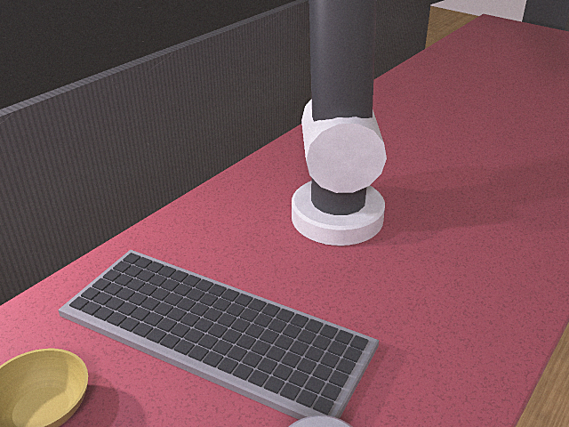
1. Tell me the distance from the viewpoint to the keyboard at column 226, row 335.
693 millimeters.
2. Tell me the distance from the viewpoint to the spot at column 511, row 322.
728 millimeters.
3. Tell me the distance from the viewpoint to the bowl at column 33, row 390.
651 millimeters.
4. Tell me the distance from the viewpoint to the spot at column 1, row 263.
949 millimeters.
